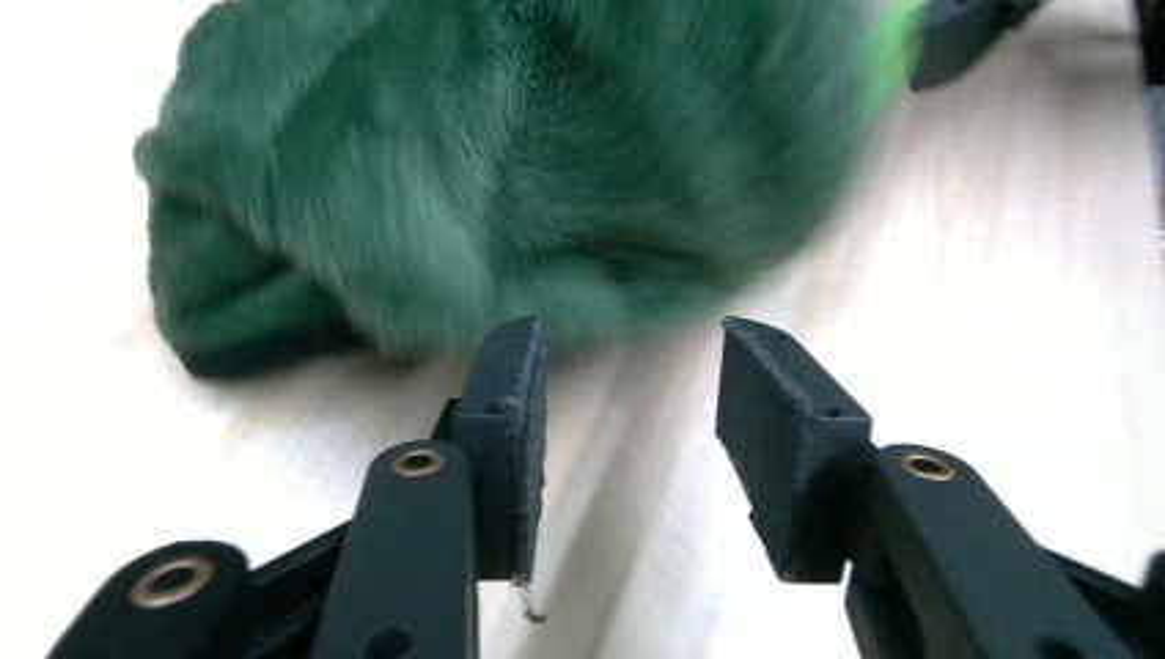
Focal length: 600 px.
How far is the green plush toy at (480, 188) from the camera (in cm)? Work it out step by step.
Actual size ≈ 15.5 cm
Edge pixels: (149, 188), (842, 188)
Apparent size = 842 − 149 = 693 px
Distance = focal length × actual size / apparent size = 600 × 15.5 / 693 = 13.4 cm
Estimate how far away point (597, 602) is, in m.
0.127
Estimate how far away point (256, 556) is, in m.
0.128
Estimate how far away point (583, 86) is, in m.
0.124
